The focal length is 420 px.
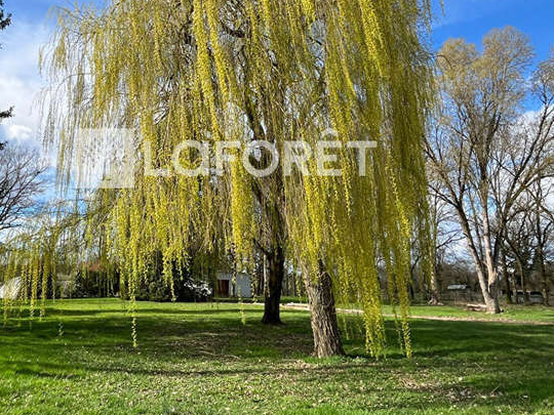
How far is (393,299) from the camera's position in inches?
193

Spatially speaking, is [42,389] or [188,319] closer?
[42,389]

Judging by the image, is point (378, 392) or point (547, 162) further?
point (547, 162)

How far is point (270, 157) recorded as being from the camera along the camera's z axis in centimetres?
557

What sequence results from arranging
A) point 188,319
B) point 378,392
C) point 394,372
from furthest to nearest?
1. point 188,319
2. point 394,372
3. point 378,392

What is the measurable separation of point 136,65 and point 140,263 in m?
2.58

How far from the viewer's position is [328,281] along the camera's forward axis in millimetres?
7826

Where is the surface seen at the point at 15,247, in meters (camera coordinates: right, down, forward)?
(-4.40, 0.65, 6.67)

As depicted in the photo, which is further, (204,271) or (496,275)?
(496,275)

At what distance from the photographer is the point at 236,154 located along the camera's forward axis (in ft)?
15.1

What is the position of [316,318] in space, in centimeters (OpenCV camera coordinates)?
(62, 189, 786)

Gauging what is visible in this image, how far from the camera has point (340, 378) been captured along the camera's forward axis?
254 inches

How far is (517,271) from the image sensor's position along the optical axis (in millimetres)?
34751

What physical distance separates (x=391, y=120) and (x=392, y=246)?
1.44m

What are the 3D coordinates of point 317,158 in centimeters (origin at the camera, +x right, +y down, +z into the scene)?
(42, -58, 476)

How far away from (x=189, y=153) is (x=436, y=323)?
12919 millimetres

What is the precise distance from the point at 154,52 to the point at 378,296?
398 cm

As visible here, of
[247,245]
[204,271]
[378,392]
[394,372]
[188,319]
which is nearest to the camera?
[247,245]

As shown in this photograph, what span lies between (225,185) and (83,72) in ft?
8.33

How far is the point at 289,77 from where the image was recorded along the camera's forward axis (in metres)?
4.95

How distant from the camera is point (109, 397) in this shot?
5122 millimetres

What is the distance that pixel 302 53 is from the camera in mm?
4827

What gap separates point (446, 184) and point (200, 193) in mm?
16409
